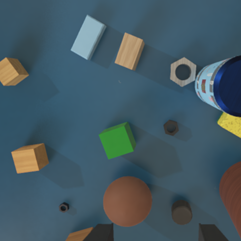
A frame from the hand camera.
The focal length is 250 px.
How far must the end effector move forward until its tips are level with the block located at <118, 140>? 19.0cm.
Next target the nut located at <173, 132>: what gripper-frame move gets the fingertips there? Right: 2.2cm, then up: 2.0cm, then forward: 21.4cm.
Please report the left/right offset of the block located at <118, 140> from the gripper. Left: 5.1cm.
TCP to the can located at <237, 85>, side/vertical/depth components? Right: 6.8cm, then up: 8.2cm, then forward: 8.7cm.
